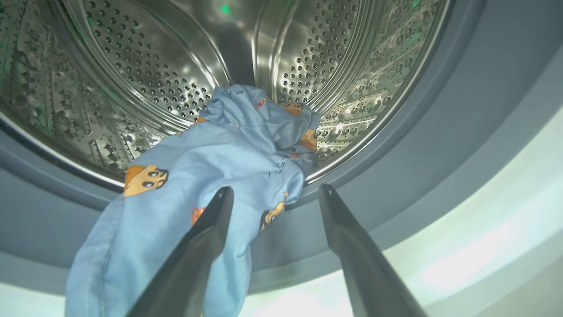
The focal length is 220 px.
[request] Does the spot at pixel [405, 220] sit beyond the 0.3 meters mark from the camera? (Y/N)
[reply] N
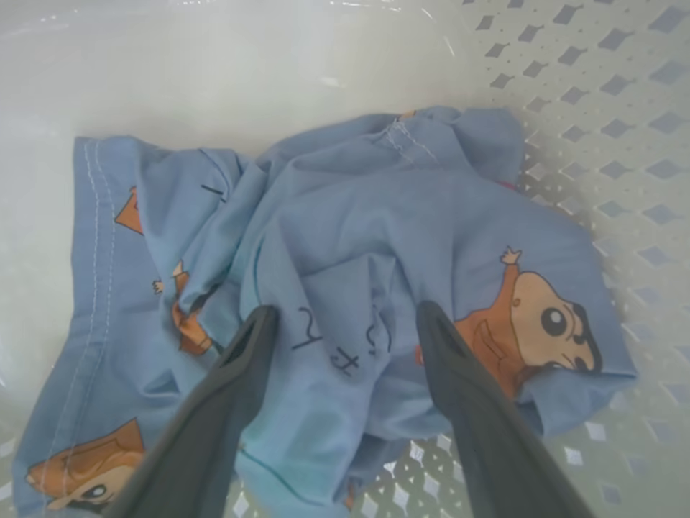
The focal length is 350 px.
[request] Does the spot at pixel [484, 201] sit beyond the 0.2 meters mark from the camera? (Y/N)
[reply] N
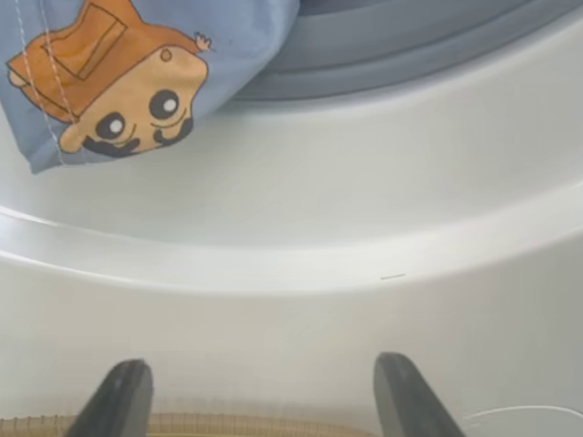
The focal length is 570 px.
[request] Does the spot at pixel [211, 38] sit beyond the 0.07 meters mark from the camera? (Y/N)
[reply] Y
